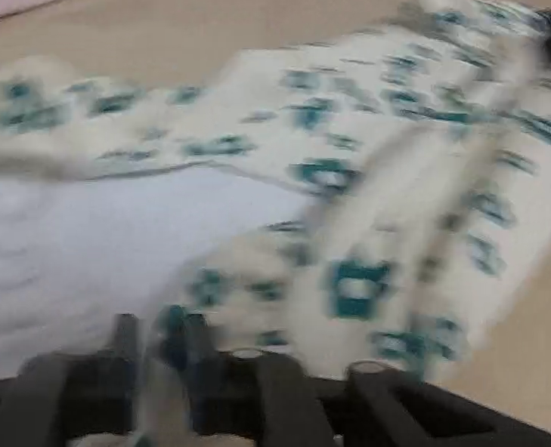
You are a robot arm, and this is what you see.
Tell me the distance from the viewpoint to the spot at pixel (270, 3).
43.3 centimeters

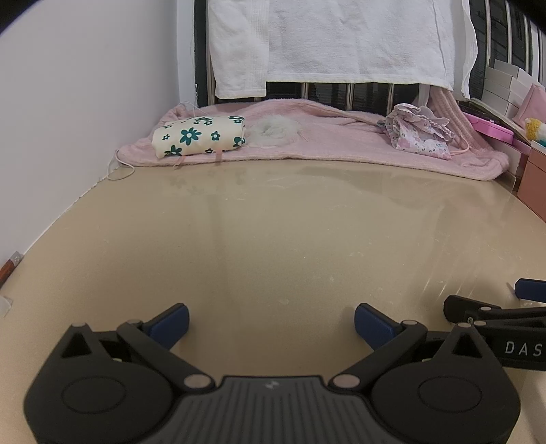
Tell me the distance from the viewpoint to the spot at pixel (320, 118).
57.4 centimeters

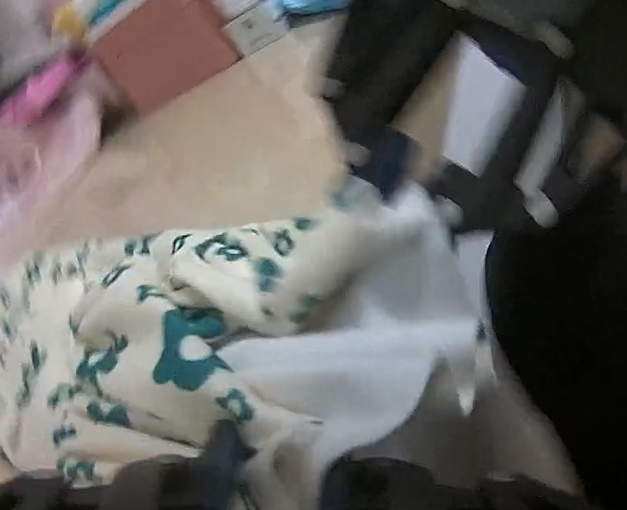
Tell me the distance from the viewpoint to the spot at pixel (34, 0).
82.7 centimeters

